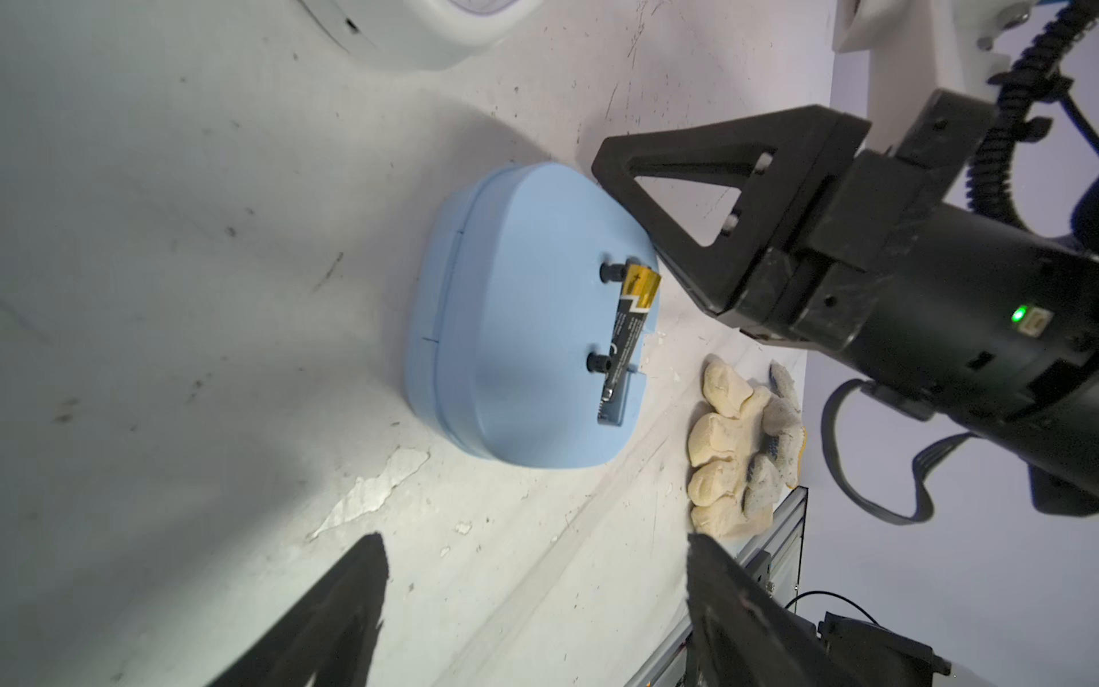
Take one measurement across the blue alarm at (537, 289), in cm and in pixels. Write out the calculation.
Actual size: about 8.4 cm
Opposite edges: (508, 463), (559, 164)
Size in the image = sqrt((559 - 508)^2 + (463 - 164)^2) = 303 px
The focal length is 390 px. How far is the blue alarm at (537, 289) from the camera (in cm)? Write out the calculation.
Distance = focal length * actual size / size in the image = 390 * 8.4 / 303 = 10.8 cm
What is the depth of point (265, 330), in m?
0.099
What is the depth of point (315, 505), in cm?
11.1
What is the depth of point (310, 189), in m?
0.103
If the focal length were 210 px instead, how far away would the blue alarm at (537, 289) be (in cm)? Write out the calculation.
Distance = focal length * actual size / size in the image = 210 * 8.4 / 303 = 5.8 cm
